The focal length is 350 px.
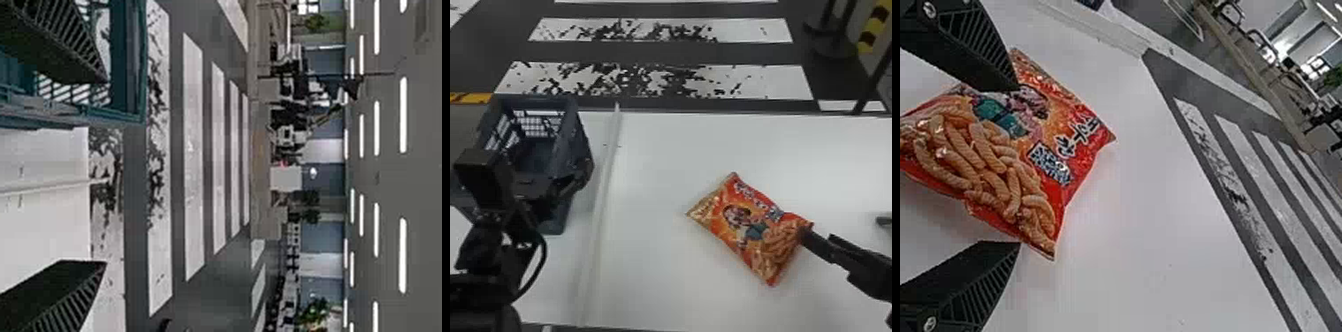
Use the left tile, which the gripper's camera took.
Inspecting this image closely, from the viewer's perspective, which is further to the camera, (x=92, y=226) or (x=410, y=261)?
(x=410, y=261)

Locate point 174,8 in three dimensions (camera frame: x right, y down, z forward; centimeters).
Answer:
(-38.5, -130.6, 292.7)

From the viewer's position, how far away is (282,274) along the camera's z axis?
1293.8 centimetres

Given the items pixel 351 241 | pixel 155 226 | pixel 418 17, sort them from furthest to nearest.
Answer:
pixel 351 241 → pixel 418 17 → pixel 155 226

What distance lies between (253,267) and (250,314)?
854 mm

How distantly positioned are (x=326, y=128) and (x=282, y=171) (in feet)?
20.275

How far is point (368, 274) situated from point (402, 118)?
190.53 inches

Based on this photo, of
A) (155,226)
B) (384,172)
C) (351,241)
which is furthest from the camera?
(351,241)

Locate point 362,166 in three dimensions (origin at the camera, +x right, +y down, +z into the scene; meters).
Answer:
(4.143, 0.026, 10.076)

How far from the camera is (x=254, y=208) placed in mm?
6660

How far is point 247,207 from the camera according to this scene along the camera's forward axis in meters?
6.106

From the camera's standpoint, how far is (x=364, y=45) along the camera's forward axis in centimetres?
948.8

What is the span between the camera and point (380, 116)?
25.204ft

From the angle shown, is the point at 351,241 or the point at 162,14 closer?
the point at 162,14

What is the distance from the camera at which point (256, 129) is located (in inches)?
272.91

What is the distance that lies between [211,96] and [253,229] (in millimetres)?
3359

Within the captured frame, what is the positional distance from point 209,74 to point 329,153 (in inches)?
430.20

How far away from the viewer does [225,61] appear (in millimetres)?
4679

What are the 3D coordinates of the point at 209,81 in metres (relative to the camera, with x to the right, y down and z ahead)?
(-0.122, -0.946, 3.933)

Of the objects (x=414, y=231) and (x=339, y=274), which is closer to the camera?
(x=414, y=231)

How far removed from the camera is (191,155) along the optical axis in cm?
335.0

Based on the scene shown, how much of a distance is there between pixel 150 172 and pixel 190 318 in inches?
63.16

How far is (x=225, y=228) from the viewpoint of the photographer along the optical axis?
4.617m
